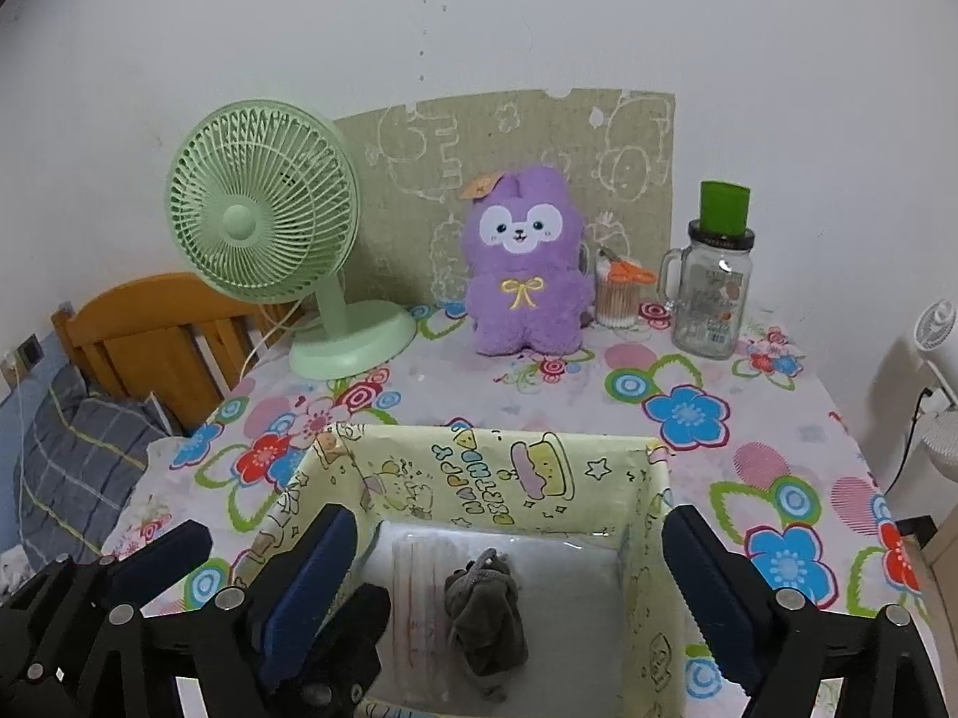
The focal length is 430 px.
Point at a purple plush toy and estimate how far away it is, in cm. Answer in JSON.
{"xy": [526, 272], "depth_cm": 42.7}
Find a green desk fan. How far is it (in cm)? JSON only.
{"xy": [270, 231], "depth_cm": 31.8}
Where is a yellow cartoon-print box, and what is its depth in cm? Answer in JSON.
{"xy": [496, 472], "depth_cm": 23.6}
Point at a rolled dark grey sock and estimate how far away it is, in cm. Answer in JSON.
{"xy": [485, 621], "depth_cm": 17.7}
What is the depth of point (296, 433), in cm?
39.2
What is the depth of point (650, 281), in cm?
41.6
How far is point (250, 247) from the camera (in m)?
0.32
